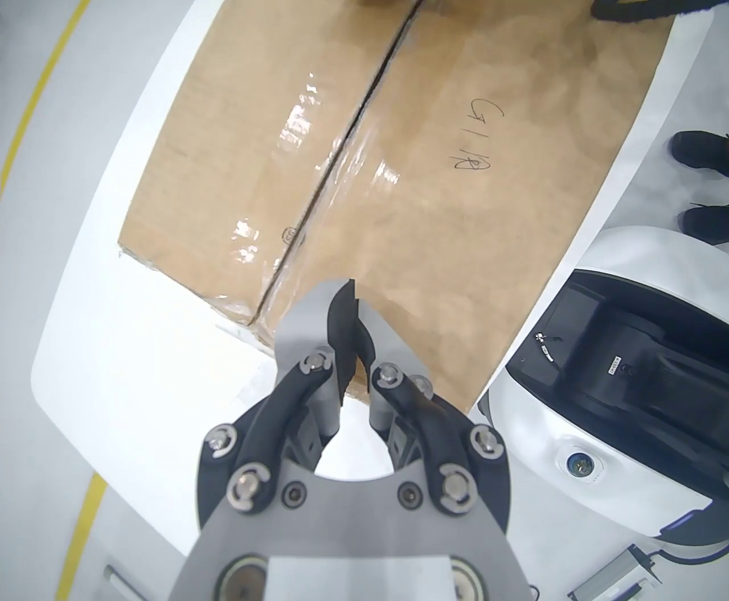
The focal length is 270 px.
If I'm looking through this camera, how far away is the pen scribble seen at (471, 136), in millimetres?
126 mm.
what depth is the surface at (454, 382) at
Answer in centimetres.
13.6 cm.
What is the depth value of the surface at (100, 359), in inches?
15.3 in.
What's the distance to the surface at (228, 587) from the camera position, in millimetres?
46 mm.
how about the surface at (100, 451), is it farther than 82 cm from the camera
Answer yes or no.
No.
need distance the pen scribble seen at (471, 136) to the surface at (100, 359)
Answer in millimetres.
538 mm.
